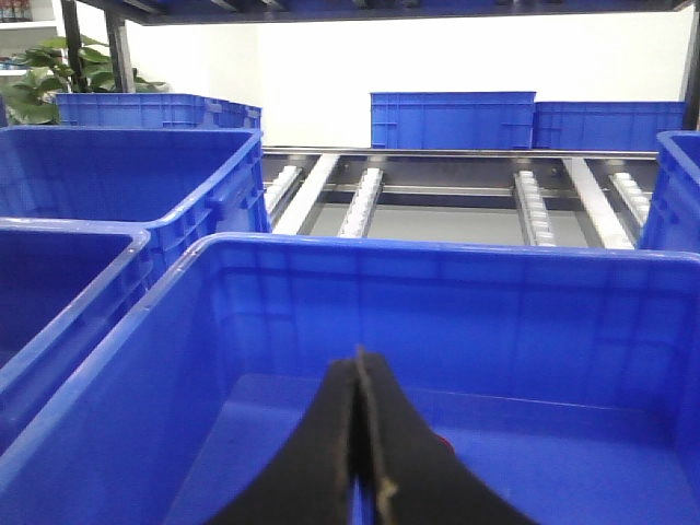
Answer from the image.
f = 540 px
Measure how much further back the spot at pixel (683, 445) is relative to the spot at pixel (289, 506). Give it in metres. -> 0.376 m
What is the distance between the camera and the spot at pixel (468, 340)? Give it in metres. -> 0.488 m
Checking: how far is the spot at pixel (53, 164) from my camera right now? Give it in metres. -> 0.866 m
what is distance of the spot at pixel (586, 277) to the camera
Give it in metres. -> 0.439 m
